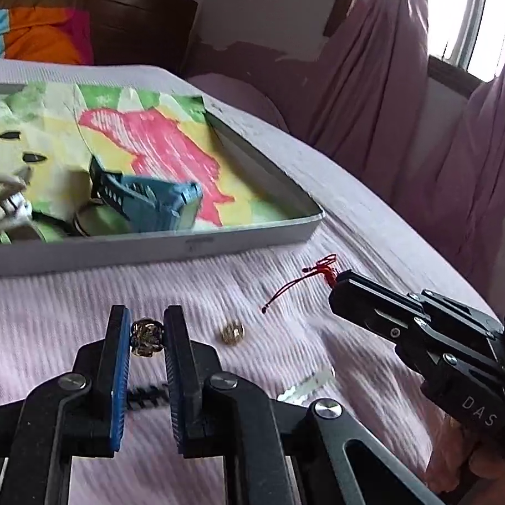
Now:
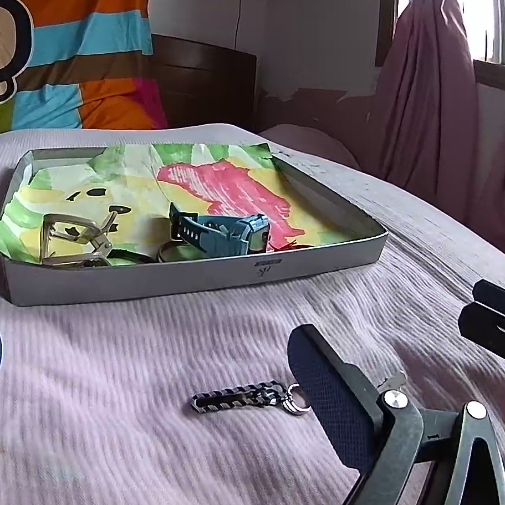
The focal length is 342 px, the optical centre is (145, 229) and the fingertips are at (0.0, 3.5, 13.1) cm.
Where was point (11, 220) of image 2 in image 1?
out of view
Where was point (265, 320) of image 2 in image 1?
[191, 303]
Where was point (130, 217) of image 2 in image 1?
[45, 168]
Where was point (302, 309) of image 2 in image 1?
[230, 291]
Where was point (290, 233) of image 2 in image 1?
[219, 199]
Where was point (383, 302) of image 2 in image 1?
[312, 287]
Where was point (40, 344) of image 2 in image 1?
out of view
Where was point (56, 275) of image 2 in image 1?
out of view
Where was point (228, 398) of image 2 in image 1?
[151, 395]
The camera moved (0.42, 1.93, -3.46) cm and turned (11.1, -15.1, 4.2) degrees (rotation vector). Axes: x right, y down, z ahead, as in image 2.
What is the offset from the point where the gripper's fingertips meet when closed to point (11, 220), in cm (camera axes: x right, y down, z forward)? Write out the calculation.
Same point in image 1: out of view, so can't triangulate
Depth by eye ≈ 26.1 cm
Right of the camera ≈ -10.8 cm
Down from the camera ≈ -0.7 cm
Offset = (right, down, depth) - fingertips = (-10.8, -0.7, 26.1) - (0.0, 3.5, 13.1) = (-10.8, -4.2, 13.0) cm
Would closing now pinch that exact spot? no
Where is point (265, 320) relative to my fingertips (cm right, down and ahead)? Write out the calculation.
Same point in image 1: (191, 303)
Lens distortion: too large to triangulate
Depth by eye ≈ 22.3 cm
Right of the camera ≈ 8.4 cm
Down from the camera ≈ 6.4 cm
Offset = (right, down, depth) - fingertips = (8.4, 6.4, 22.3) - (0.0, 3.5, 13.1) = (8.4, 2.9, 9.2) cm
Would closing now pinch that exact spot? no
